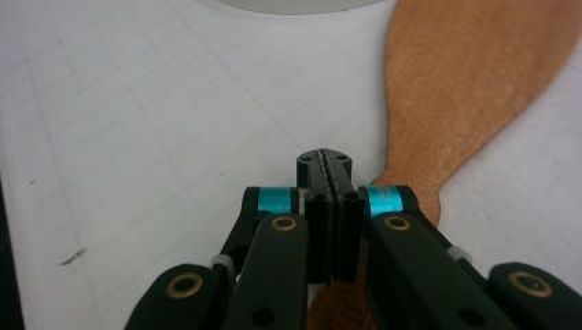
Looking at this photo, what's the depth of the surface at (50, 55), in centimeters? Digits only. 19.1
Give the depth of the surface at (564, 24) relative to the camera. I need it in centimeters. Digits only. 12.6
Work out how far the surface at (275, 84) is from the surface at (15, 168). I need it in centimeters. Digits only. 13.6
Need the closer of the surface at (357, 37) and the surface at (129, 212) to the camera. surface at (129, 212)
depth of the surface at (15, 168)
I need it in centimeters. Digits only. 14.8
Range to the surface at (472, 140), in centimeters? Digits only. 10.9
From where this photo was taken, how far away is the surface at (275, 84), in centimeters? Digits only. 14.3
